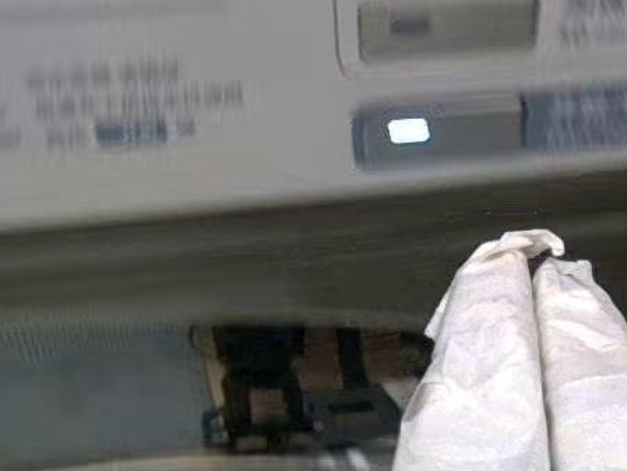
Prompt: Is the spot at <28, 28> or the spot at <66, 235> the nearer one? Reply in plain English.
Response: The spot at <28, 28> is nearer the lens.

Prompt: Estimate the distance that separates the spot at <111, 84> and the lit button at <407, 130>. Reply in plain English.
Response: That's roughly 0.044 metres.

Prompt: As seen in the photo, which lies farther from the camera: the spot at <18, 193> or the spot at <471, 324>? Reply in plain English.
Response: The spot at <18, 193> is more distant.

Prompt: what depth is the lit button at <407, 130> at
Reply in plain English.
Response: Approximately 0.145 metres.

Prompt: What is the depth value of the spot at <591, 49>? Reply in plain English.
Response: Close to 0.140 metres.

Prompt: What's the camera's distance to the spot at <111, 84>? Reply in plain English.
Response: Its depth is about 0.137 metres.

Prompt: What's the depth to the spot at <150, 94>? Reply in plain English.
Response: About 0.138 metres from the camera.

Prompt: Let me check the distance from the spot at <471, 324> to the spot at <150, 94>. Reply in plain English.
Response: They're about 0.060 metres apart.

